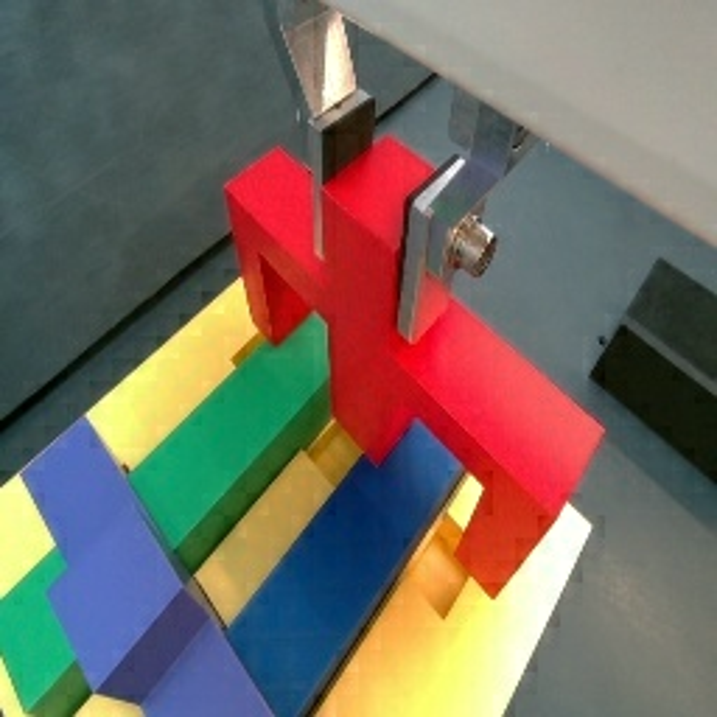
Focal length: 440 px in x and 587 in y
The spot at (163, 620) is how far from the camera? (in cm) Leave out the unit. 13.2
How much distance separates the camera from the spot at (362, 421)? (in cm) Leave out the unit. 19.0
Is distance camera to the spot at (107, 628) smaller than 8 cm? Nope
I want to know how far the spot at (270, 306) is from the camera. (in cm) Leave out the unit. 21.5
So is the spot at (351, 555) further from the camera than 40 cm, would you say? Nope
